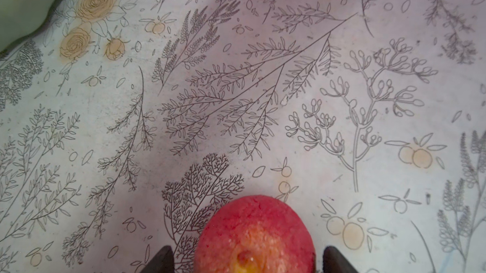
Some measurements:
Query: Which ways, and how much each, should the gripper shift so its fingertips land on the pale green fruit bowl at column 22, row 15? Answer in a sentence.
Result: The fingertips need to go 165 mm left, 87 mm up and 119 mm forward.
Query: Estimate how far the red-yellow apple-like fruit at column 255, row 251 sits to the left or right of the gripper tips. Tell me briefly.
Result: Approximately 2 mm right.
Query: What's the image-vertical offset of the red-yellow apple-like fruit at column 255, row 251 from the gripper's line in the wrist camera? Tell me briefly.
Result: That's 15 mm up, gripper frame.
